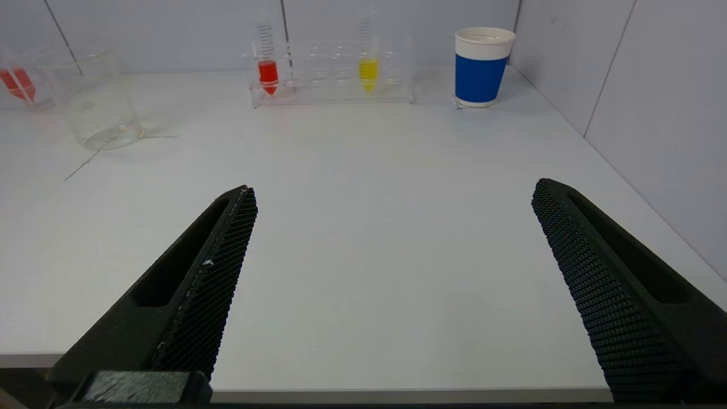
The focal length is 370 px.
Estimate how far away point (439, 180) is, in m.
0.39
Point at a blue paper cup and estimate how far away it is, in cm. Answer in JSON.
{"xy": [483, 43], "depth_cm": 46.0}
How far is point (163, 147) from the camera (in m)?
0.46
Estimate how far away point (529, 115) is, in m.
0.50
